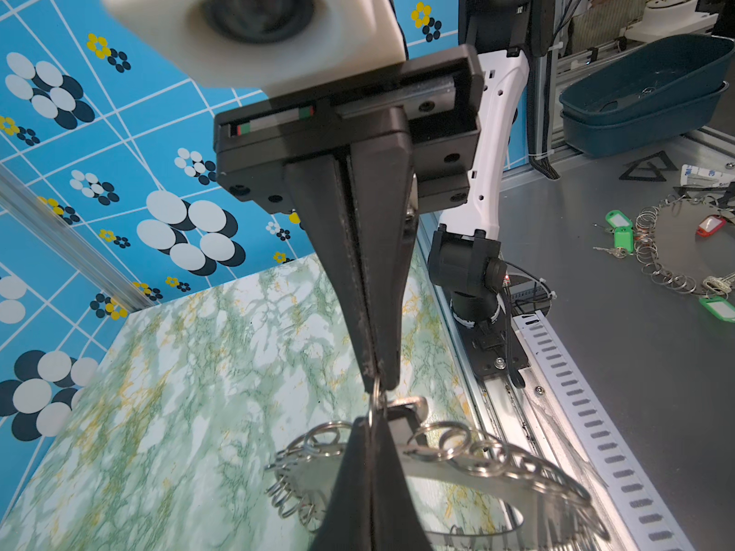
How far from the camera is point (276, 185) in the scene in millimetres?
117

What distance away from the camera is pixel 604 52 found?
0.908m

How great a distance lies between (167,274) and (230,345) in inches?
13.16

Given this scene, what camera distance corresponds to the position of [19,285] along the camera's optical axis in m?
0.585

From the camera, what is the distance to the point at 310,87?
0.100 metres

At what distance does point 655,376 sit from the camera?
35.0cm

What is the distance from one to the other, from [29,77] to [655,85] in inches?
46.00

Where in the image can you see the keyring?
(457, 472)

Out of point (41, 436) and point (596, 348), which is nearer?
point (596, 348)

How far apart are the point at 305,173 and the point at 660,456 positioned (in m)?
0.416

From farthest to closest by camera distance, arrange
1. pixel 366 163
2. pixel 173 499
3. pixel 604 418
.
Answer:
pixel 173 499 > pixel 604 418 > pixel 366 163

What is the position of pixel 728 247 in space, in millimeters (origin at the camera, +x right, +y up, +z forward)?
(490, 35, 413)

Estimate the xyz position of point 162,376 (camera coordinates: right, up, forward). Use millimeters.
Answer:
(-380, -172, 584)

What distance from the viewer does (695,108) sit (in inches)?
21.26

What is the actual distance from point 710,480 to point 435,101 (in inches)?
16.11

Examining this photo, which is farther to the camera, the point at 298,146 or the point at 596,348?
the point at 596,348

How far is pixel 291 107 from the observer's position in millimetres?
104

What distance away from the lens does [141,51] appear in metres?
0.474
